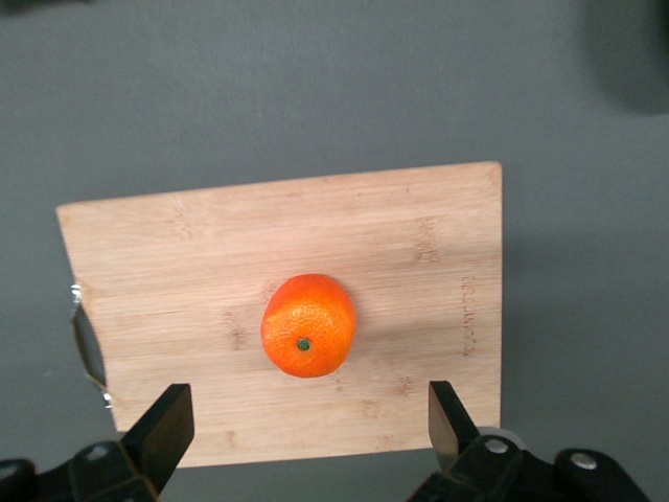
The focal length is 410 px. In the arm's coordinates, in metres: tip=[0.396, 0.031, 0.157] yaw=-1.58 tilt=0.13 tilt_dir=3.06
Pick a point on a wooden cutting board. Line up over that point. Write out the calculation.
Wooden cutting board: pixel (178, 271)
Spot straight below the gripper: (323, 314)
Offset right in the image ≈ -0.115 m
Offset up in the image ≈ 0.018 m
Image right, in the arm's axes = (cos(yaw), sin(yaw)) = (cos(-1.58), sin(-1.58)) = (-0.009, -1.000)
Image up, in the arm's axes = (-sin(yaw), cos(yaw)) = (1.000, -0.009)
Move = offset right · image right + offset up · image up = -0.115 · (-0.009, -1.000) + 0.018 · (1.000, -0.009) = (0.019, 0.115) m
Goal = tip + move = (0.396, 0.031) + (0.019, 0.115) = (0.415, 0.146) m
Distance to move = √(0.019² + 0.115²) = 0.117 m
Lined up to begin with (within 0.02 m)? 0.117 ≥ 0.02, so no
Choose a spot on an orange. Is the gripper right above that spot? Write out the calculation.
Orange: pixel (307, 328)
Spot straight below the gripper: (323, 314)
Offset right in the image ≈ -0.010 m
Offset up in the image ≈ -0.009 m
Image right, in the arm's axes = (cos(yaw), sin(yaw)) = (cos(-1.58), sin(-1.58)) = (-0.009, -1.000)
Image up, in the arm's axes = (-sin(yaw), cos(yaw)) = (1.000, -0.009)
Move = offset right · image right + offset up · image up = -0.010 · (-0.009, -1.000) + (-0.009) · (1.000, -0.009) = (-0.009, 0.010) m
Goal = tip + move = (0.396, 0.031) + (-0.009, 0.010) = (0.387, 0.041) m
Distance to move = √((-0.009)² + 0.010²) = 0.013 m
Lined up (within 0.02 m)? 0.013 < 0.02, so yes
